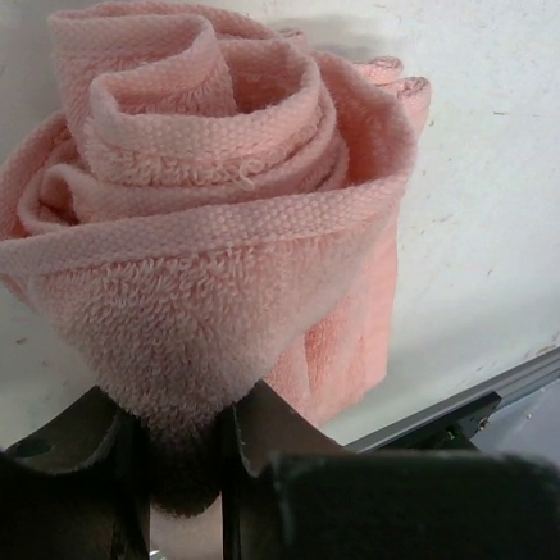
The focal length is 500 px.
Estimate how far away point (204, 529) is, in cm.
10.4
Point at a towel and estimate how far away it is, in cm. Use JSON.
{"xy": [194, 219], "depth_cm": 7.8}
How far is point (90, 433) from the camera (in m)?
0.08
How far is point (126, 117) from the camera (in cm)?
8.0
